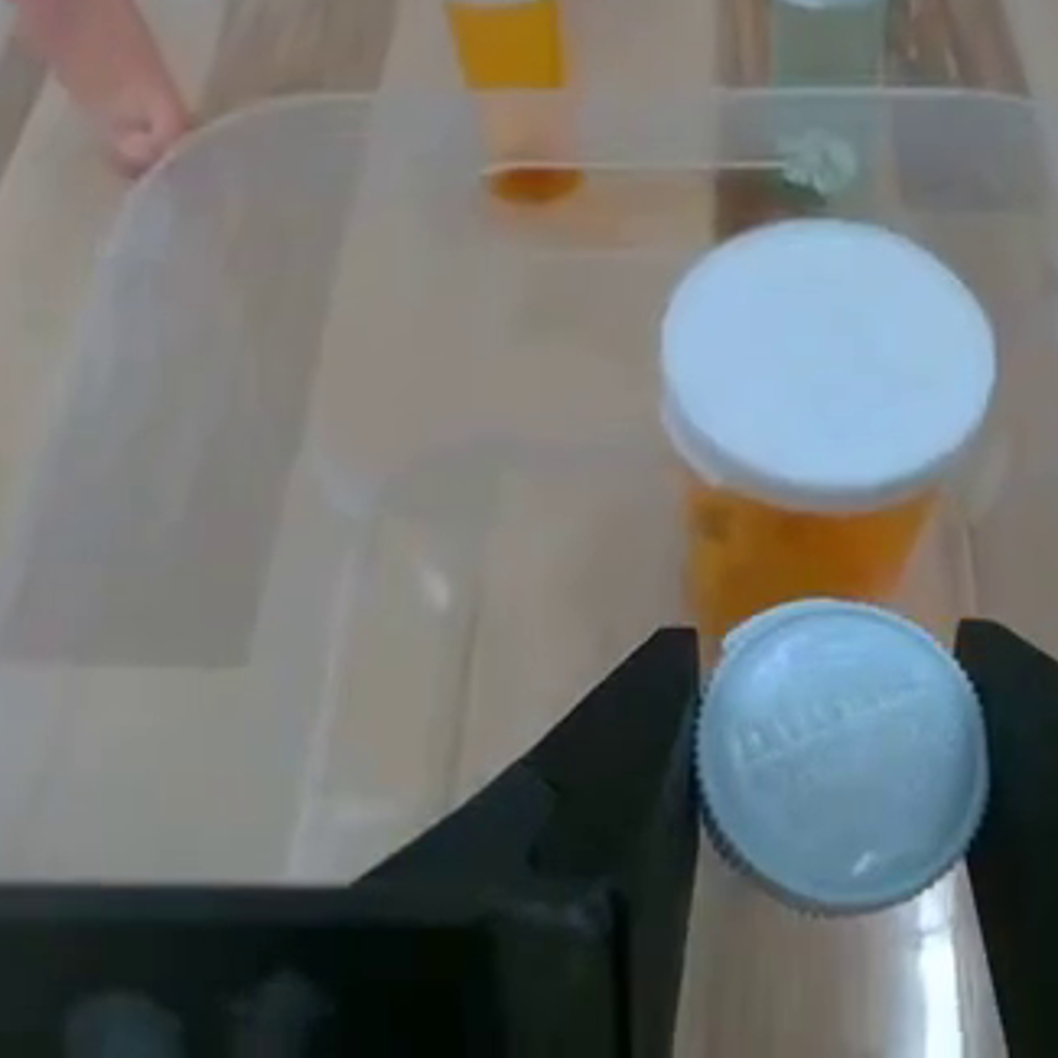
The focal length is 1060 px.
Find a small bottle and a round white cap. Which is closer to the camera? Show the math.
Small bottle: pixel (83, 14), depth ≈ 22.1 cm
Round white cap: pixel (828, 369), depth ≈ 13.8 cm
Compare the depths: 13.8 < 22.1
Closer to the camera: round white cap
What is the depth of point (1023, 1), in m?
0.282
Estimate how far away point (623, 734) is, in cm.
8.1
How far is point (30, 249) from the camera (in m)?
0.247
